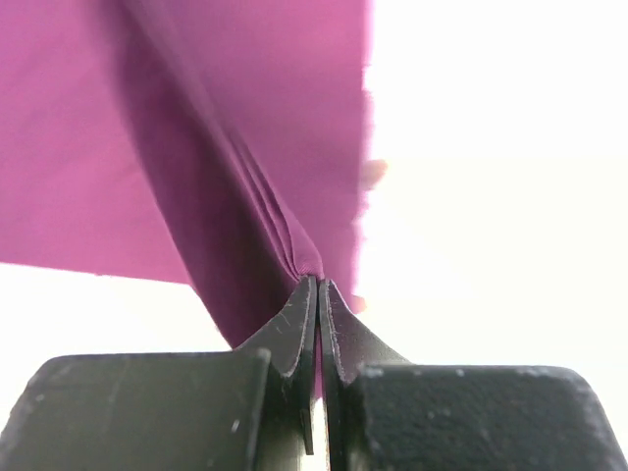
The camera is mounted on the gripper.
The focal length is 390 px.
Find the depth of the spot at (380,444). No need to be exact. Answer: 3 cm
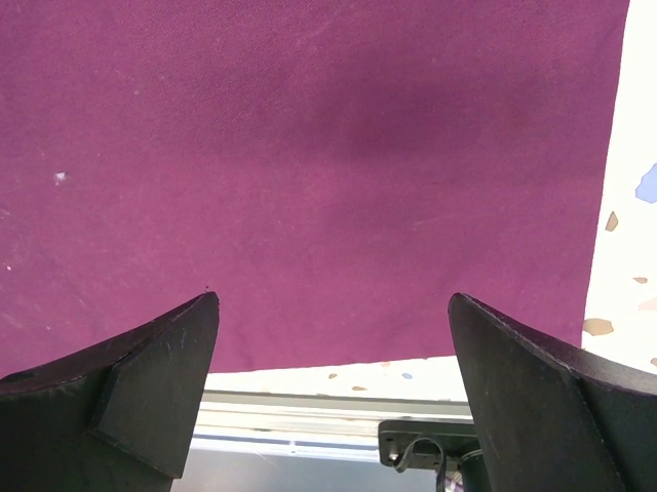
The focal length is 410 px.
Find the depth of the spot at (106,375). No need to be exact. Answer: 8 cm
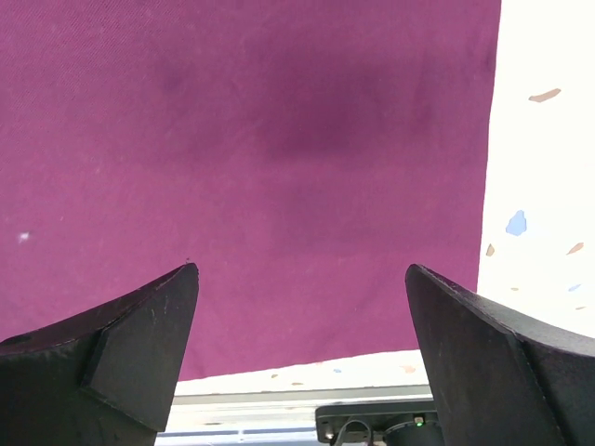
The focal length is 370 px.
Find the depth of the spot at (107,211). No need to be exact. Answer: 20 cm
